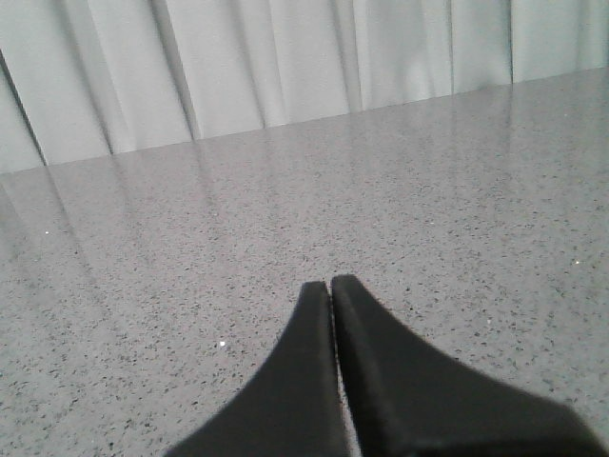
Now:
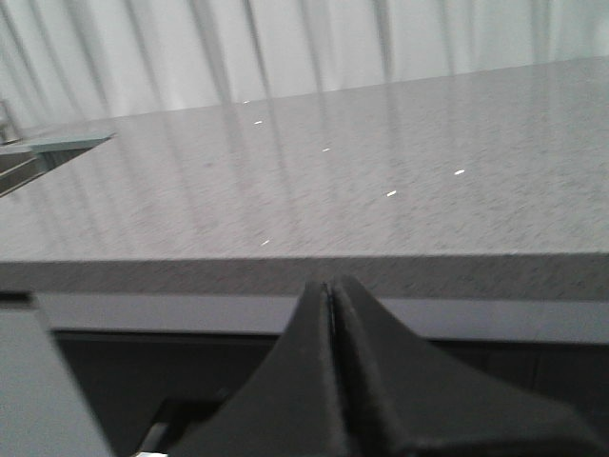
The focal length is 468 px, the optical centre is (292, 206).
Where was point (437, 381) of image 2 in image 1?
on the gripper
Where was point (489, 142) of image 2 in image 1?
[277, 245]
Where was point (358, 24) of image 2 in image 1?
[139, 73]
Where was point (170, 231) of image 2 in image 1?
out of view
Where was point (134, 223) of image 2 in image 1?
out of view
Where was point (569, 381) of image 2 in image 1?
out of view
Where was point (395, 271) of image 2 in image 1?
out of view
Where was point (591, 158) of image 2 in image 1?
[396, 276]
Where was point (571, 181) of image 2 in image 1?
hidden
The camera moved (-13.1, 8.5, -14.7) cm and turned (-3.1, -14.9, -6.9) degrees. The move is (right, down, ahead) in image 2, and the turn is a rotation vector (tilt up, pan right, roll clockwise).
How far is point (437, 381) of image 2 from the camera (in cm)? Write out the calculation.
Match in image 1: it moves with the camera, so can't triangulate
Depth ≈ 6.6 cm
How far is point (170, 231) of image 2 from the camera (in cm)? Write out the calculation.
Match in image 1: out of view, so can't triangulate
Depth ≈ 44.6 cm
